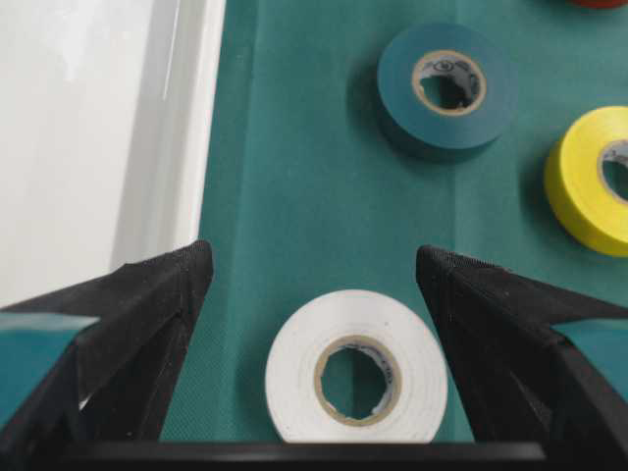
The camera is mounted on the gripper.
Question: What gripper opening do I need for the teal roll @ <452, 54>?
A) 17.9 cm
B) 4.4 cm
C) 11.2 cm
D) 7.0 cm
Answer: D)

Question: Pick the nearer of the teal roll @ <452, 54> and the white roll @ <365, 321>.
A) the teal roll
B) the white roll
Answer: B)

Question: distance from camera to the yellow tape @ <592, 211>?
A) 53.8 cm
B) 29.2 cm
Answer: B)

